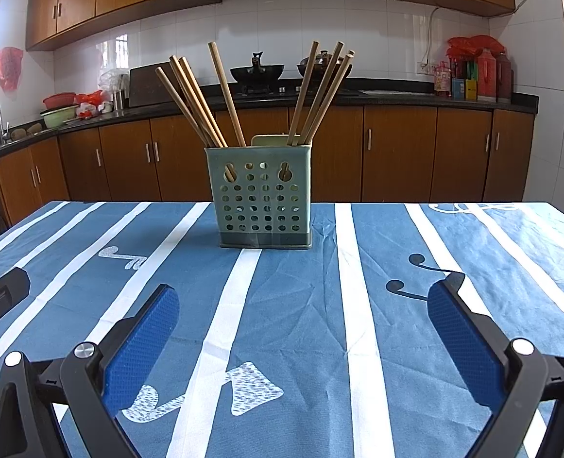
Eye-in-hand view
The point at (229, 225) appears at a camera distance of 41.0 centimeters.
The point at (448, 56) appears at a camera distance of 158.5 centimeters.
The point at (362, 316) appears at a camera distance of 28.6 centimeters.
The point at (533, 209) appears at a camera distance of 46.4 centimeters.
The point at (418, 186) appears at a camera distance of 154.7 centimeters.
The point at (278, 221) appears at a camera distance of 39.7 centimeters.
